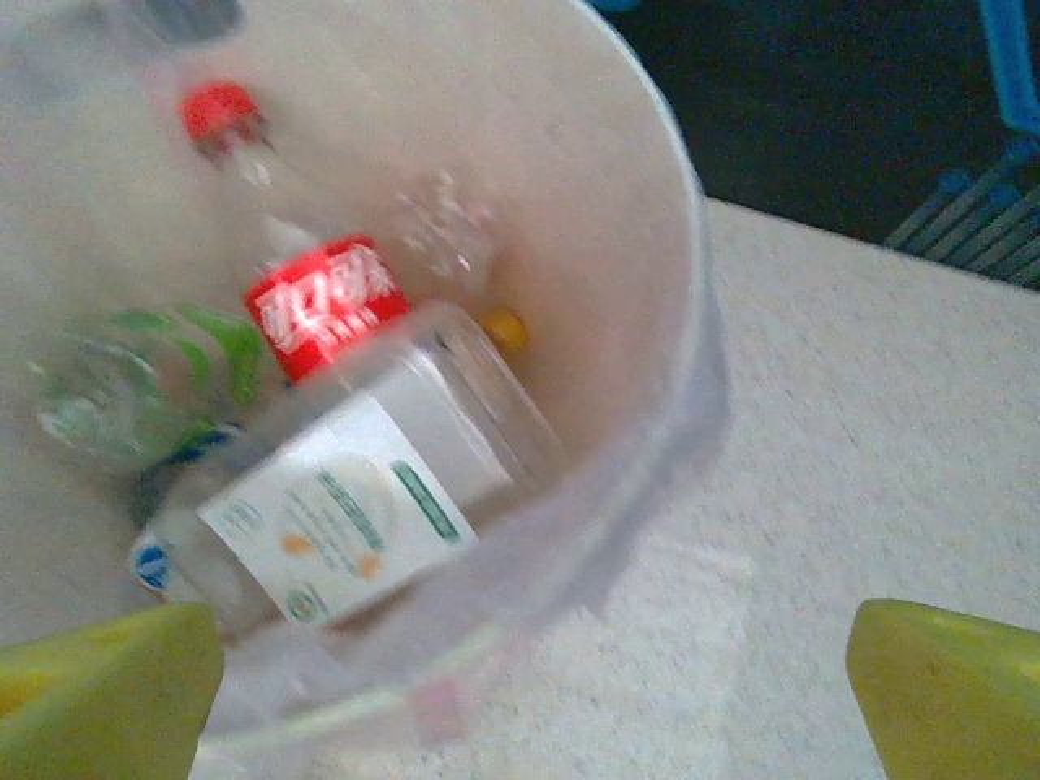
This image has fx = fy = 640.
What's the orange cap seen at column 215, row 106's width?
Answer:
Just about 1.1in.
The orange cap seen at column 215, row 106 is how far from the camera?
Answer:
Roughly 10.3in.
